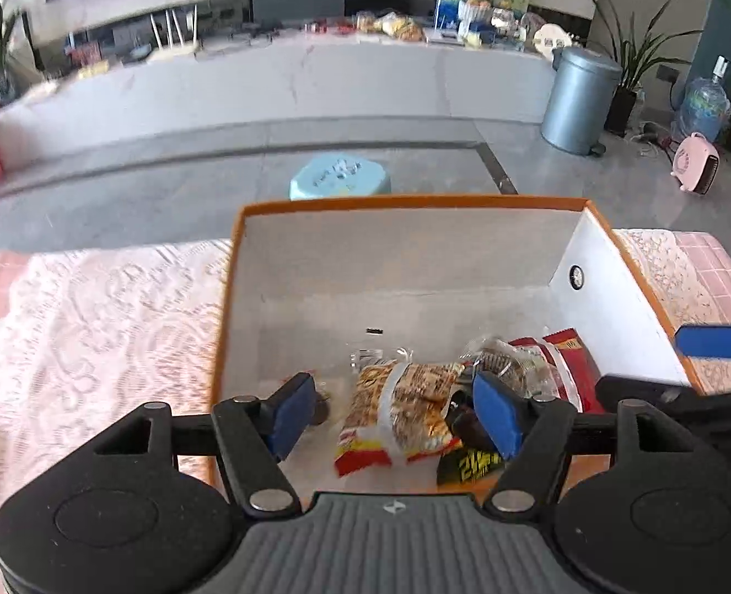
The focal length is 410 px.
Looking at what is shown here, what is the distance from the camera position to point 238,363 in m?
0.255

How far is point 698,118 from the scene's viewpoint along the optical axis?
1506 mm

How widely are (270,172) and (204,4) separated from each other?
828 mm

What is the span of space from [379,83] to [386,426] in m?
1.436

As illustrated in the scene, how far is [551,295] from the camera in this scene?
388 mm

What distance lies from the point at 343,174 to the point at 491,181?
0.542 meters

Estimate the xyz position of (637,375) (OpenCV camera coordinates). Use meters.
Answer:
(0.208, 0.063, 0.263)

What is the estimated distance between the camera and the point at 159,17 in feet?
3.948

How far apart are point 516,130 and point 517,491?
168.7 cm

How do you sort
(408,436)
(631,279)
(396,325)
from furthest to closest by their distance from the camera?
(396,325)
(631,279)
(408,436)

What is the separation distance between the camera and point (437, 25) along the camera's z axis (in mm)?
1395

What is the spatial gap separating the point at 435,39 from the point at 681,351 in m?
1.516

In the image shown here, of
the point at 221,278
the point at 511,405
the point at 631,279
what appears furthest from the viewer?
the point at 221,278

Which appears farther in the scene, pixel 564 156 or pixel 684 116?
pixel 684 116

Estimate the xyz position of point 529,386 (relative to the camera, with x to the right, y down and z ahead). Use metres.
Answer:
(0.123, 0.069, 0.287)

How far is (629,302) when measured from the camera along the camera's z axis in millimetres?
271

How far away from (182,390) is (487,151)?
133.8 cm

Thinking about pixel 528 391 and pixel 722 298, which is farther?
pixel 722 298

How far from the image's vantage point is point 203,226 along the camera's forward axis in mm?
1092

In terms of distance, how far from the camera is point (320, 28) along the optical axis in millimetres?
1361

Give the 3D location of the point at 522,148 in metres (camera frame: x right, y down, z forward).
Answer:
(0.586, -0.561, 1.397)

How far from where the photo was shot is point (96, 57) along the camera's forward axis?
127.7 centimetres

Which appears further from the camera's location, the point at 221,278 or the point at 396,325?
the point at 221,278
